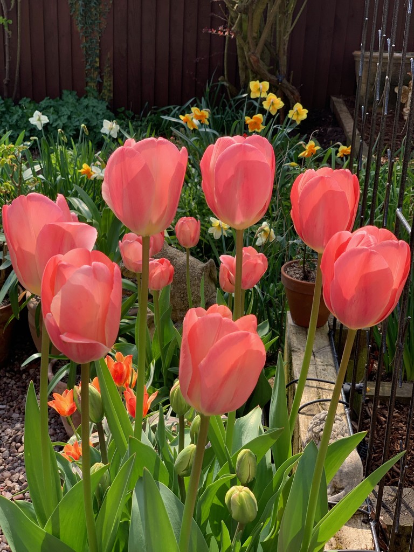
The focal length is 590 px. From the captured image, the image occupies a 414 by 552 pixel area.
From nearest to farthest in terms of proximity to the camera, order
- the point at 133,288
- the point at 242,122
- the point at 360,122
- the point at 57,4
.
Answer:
the point at 133,288
the point at 242,122
the point at 360,122
the point at 57,4

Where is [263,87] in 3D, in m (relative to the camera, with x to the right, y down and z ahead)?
(0.36, -1.19, 3.69)

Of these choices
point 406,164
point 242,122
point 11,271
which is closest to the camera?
point 406,164

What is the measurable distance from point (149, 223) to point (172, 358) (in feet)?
4.79

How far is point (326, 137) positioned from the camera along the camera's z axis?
19.3 ft

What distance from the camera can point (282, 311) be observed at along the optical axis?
247 cm

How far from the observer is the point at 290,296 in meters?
2.30

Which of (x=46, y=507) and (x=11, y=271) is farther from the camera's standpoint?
(x=11, y=271)

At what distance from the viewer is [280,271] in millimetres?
2736

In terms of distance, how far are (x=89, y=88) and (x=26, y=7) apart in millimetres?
1240

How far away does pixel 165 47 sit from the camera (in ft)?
24.1

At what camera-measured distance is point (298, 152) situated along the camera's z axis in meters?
4.58

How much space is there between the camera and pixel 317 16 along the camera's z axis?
7062mm

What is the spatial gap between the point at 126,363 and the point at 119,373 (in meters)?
0.03

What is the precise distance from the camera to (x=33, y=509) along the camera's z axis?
1067mm

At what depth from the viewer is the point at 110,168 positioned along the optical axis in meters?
0.73

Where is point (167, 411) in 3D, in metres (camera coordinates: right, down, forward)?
(-0.12, 0.42, 1.83)

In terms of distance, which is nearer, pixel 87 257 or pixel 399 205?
pixel 87 257

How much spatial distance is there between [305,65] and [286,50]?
43.2 inches

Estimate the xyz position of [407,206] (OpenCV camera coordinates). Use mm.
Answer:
(1064, -370, 3113)

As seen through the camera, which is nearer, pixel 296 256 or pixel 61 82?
pixel 296 256

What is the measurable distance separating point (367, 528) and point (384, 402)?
0.87 m

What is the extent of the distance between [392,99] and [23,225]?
20.1ft
